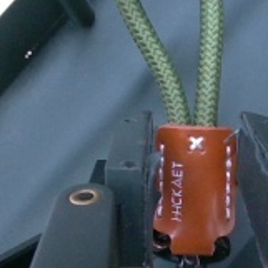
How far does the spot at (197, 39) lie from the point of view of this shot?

approximately 17.1 centimeters

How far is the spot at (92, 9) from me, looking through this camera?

approximately 17.7 centimeters

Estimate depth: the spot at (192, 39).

approximately 17.1 centimeters

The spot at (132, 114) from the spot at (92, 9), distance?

approximately 5.4 centimeters

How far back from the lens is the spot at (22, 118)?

approximately 17.9 centimeters

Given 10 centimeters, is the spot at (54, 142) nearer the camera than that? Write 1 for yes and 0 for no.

0

